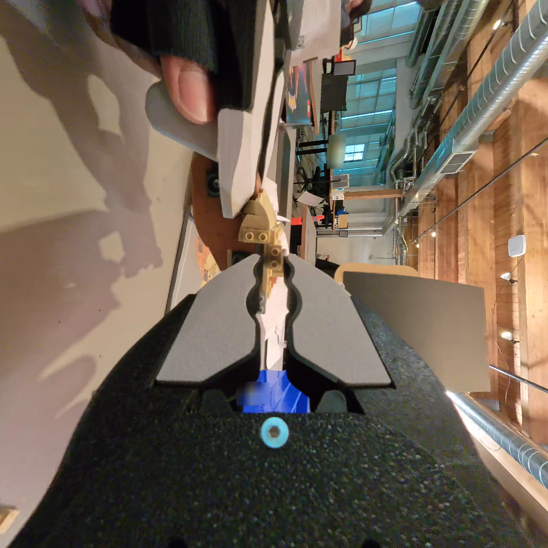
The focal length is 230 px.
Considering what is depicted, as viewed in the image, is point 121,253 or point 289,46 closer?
point 289,46

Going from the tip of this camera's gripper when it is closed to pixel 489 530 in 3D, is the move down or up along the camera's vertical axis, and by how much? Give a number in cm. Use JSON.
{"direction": "down", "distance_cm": 5.4}

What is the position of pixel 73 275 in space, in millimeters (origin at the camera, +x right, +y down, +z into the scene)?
(-122, 1, 139)

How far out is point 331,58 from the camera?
4.035 meters

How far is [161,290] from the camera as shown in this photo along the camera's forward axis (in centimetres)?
20.9

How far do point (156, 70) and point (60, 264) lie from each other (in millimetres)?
122

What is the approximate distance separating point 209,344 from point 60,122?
0.159 meters

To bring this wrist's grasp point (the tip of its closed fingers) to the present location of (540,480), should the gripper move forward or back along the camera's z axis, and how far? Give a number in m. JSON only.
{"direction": "forward", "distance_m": 1.754}

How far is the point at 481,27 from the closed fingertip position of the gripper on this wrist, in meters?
6.644

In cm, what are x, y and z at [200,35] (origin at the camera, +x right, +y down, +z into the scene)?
(-2.8, -9.2, 8.9)

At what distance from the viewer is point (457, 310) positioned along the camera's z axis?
629 millimetres

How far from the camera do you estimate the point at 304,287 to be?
3.95 inches

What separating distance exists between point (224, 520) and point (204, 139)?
0.136 meters

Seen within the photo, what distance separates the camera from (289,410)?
29.4cm

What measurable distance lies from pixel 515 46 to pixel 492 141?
82.31 inches

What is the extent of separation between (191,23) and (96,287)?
151 mm

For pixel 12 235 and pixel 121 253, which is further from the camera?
pixel 121 253

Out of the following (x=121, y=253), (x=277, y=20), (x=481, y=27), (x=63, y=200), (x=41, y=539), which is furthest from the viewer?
(x=481, y=27)

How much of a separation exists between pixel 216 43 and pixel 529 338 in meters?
3.997

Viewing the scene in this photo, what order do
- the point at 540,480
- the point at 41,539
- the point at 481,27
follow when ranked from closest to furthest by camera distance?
the point at 41,539
the point at 540,480
the point at 481,27

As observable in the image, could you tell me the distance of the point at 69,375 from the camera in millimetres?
139

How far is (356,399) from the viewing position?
0.060m

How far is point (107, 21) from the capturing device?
11.7 cm

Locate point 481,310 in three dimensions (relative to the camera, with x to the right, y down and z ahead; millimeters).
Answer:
(585, 103, 649)

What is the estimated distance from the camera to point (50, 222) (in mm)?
128

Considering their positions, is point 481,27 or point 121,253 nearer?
point 121,253

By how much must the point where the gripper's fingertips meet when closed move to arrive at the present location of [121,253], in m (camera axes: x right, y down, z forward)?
(-0.112, -0.006, 0.026)
